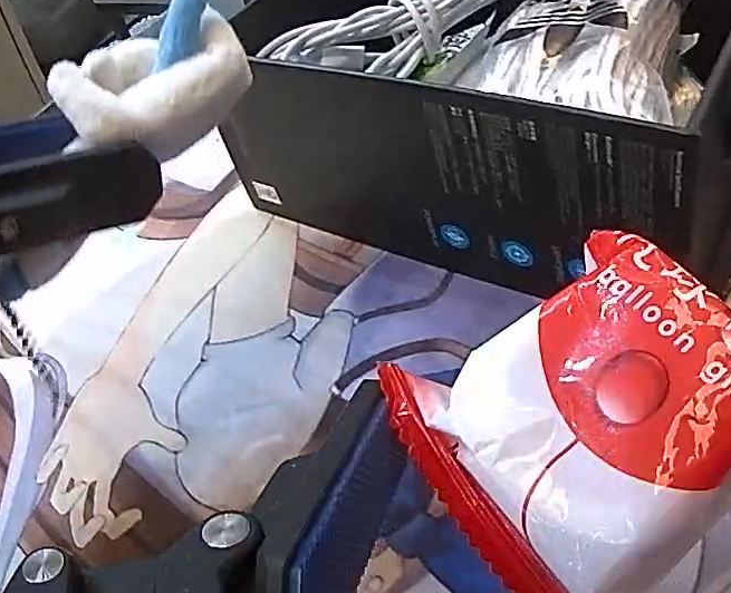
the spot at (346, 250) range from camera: 24.8 centimetres
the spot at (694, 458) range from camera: 8.9 centimetres
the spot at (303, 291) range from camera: 24.2 centimetres
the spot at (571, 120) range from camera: 14.8 centimetres
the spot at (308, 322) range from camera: 23.1 centimetres
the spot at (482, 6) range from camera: 23.0 centimetres
